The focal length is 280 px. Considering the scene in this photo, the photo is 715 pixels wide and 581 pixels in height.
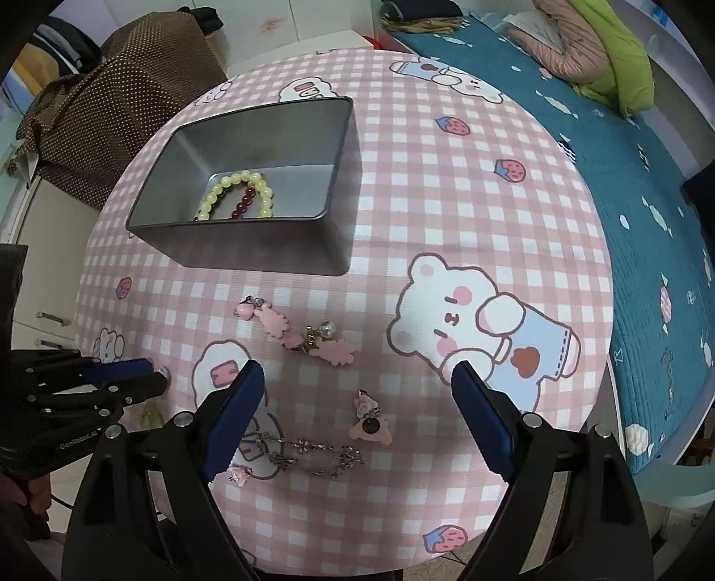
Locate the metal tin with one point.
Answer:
(250, 251)

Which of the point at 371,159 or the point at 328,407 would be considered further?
the point at 371,159

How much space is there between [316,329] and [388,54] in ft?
1.14

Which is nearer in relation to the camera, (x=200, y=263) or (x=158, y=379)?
(x=158, y=379)

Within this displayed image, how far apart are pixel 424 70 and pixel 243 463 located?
41.3 cm

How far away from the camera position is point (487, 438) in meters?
0.08

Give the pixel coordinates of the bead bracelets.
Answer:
(239, 197)

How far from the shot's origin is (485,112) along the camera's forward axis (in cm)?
21.1

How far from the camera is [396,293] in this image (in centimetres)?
16.8

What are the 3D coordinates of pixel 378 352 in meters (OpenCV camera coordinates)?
(0.013, 0.036, 0.159)

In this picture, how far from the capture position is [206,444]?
2.50 inches

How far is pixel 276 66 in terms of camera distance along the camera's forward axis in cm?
27.3

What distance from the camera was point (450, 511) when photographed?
0.12 m

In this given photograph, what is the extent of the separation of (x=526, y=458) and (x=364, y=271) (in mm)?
140

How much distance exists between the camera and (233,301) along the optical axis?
7.02 inches

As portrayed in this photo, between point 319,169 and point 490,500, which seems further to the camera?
point 319,169

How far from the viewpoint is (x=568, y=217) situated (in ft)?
0.56

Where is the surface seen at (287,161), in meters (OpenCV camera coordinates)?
(-0.056, -0.104, 0.199)

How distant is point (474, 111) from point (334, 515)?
1.160 feet

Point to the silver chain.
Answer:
(304, 451)
